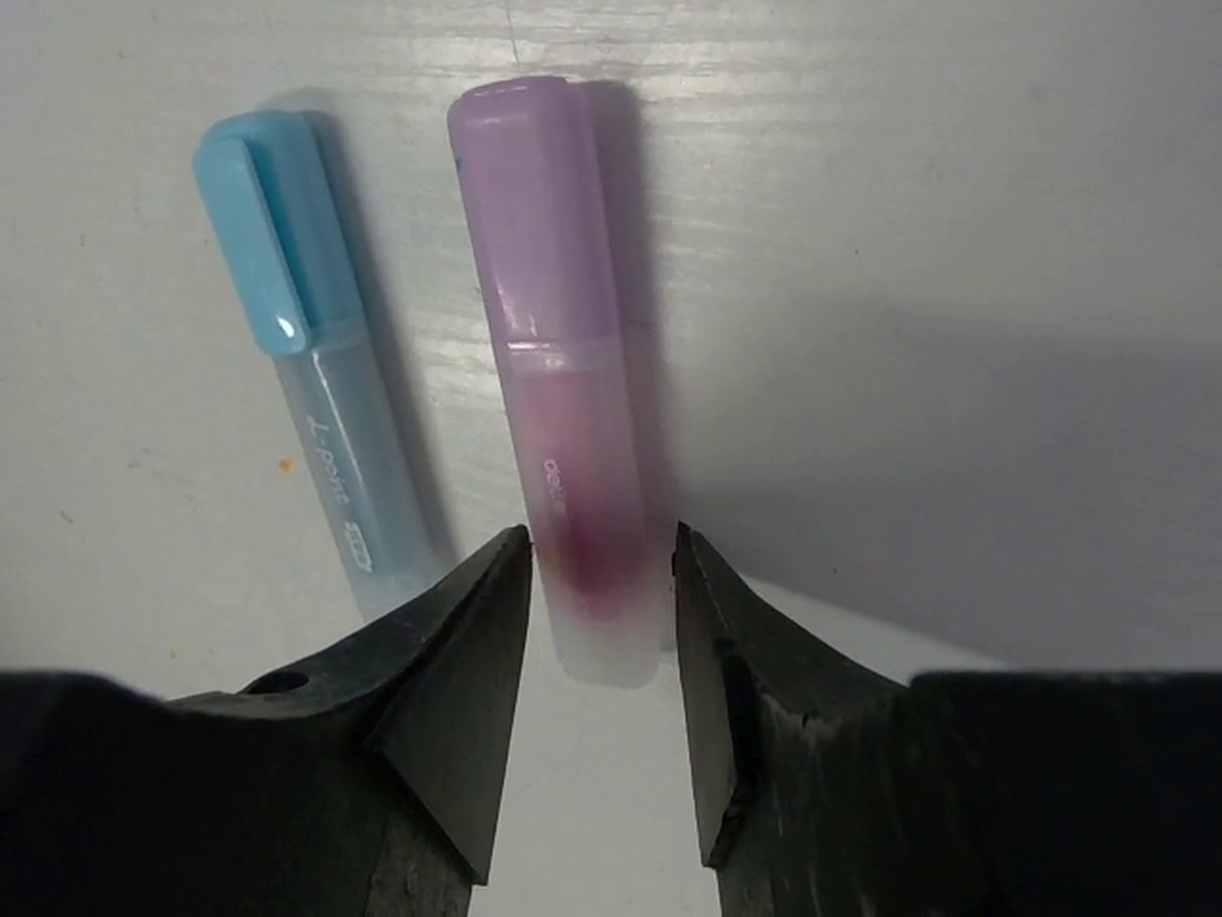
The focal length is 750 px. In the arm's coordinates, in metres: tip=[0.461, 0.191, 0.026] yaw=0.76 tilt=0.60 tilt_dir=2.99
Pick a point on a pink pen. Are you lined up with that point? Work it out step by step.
Pink pen: at (554, 383)
Where the gripper would land if lowered vertically: (599, 547)
Gap right in the picture: about -0.005 m
Gap up in the picture: about 0.035 m
Picture right, in the arm's axes = (cos(yaw), sin(yaw)) = (cos(0.76), sin(0.76)) = (0.725, 0.689)
Picture up, in the arm's axes = (-sin(yaw), cos(yaw)) = (-0.689, 0.725)
Move = gap right * picture right + gap up * picture up = -0.005 * (0.725, 0.689) + 0.035 * (-0.689, 0.725) = (-0.028, 0.022) m
Goal = tip + move = (0.461, 0.191) + (-0.028, 0.022) = (0.433, 0.213) m
Length of the move = sqrt((-0.028)^2 + 0.022^2) = 0.036 m
Lined up (within 0.02 m)? 0.036 >= 0.02, so no
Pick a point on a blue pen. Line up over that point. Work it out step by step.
Blue pen: at (325, 383)
Where the gripper would land if lowered vertically: (599, 547)
Gap right in the picture: about -0.059 m
Gap up in the picture: about 0.030 m
Picture right, in the arm's axes = (cos(yaw), sin(yaw)) = (cos(0.76), sin(0.76)) = (0.725, 0.689)
Picture up, in the arm's axes = (-sin(yaw), cos(yaw)) = (-0.689, 0.725)
Move = gap right * picture right + gap up * picture up = -0.059 * (0.725, 0.689) + 0.030 * (-0.689, 0.725) = (-0.063, -0.019) m
Goal = tip + move = (0.461, 0.191) + (-0.063, -0.019) = (0.398, 0.172) m
Length of the move = sqrt((-0.063)^2 + (-0.019)^2) = 0.066 m
Lined up to begin with (within 0.02 m)? 0.066 >= 0.02, so no
